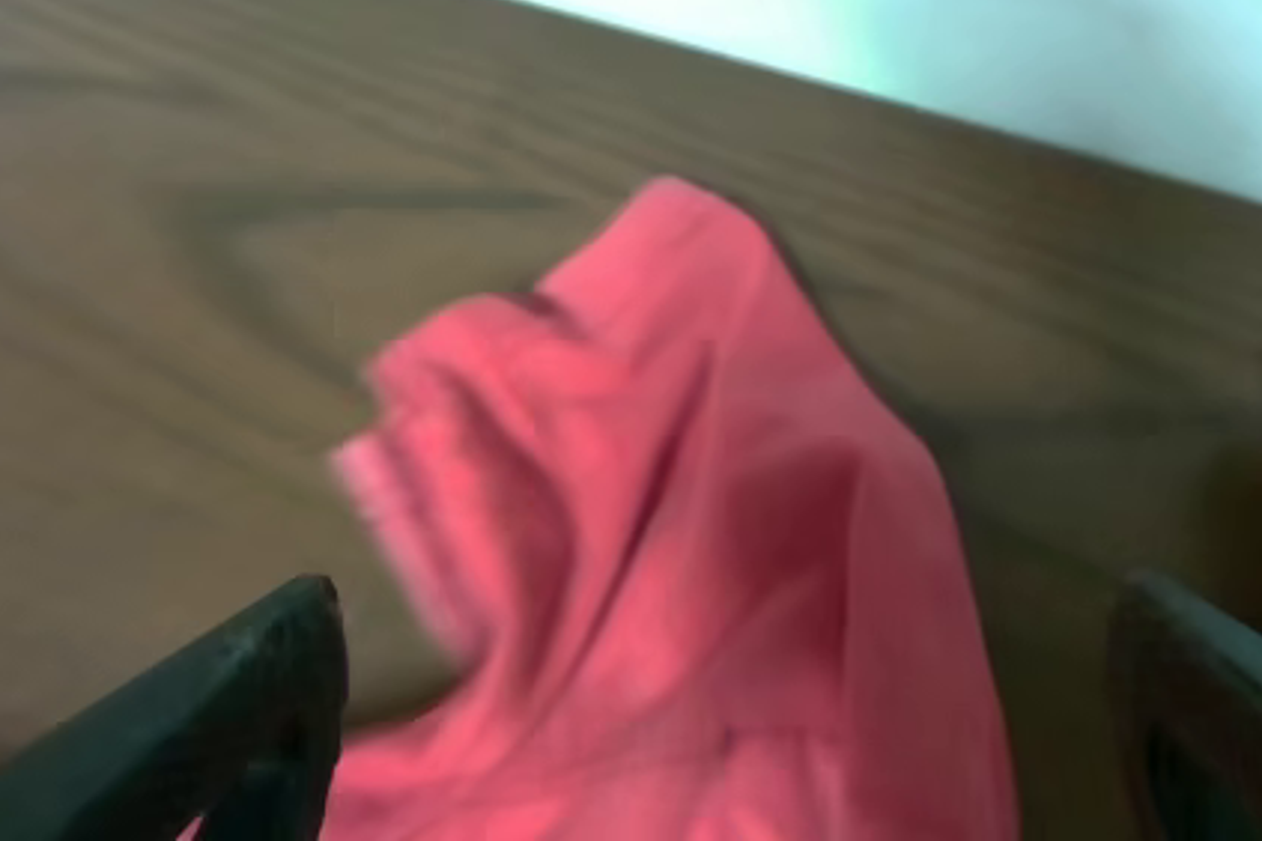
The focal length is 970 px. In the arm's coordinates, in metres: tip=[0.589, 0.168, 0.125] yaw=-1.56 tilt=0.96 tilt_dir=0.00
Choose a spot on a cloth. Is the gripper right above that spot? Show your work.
Cloth: pixel (648, 493)
Where the gripper would land: (710, 770)
Offset right in the picture ≈ -0.015 m
Offset up in the picture ≈ 0.059 m
Picture right, in the arm's axes = (cos(yaw), sin(yaw)) = (cos(-1.56), sin(-1.56)) = (0.011, -1.000)
Picture up, in the arm's axes = (-sin(yaw), cos(yaw)) = (1.000, 0.011)
Move = offset right × picture right + offset up × picture up = -0.015 × (0.011, -1.000) + 0.059 × (1.000, 0.011) = (0.059, 0.016) m
New position = tip + move = (0.589, 0.168) + (0.059, 0.016) = (0.648, 0.184) m
Distance to move = √(0.059² + 0.016²) = 0.061 m
Lined up (within 0.02 m)? 0.061 ≥ 0.02, so no
